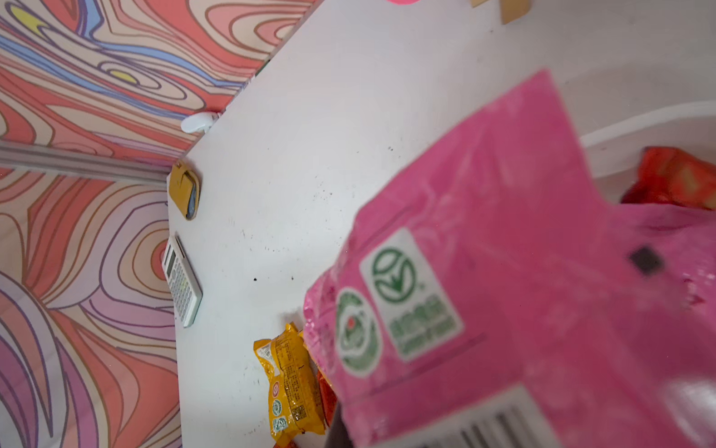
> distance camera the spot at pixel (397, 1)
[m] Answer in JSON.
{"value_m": 0.228}
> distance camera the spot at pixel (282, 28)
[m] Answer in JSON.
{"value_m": 0.443}
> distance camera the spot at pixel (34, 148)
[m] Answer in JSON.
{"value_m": 0.610}
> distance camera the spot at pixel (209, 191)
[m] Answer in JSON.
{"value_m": 0.567}
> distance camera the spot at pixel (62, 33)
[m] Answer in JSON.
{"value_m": 0.418}
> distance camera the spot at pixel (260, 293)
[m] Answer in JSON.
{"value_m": 0.439}
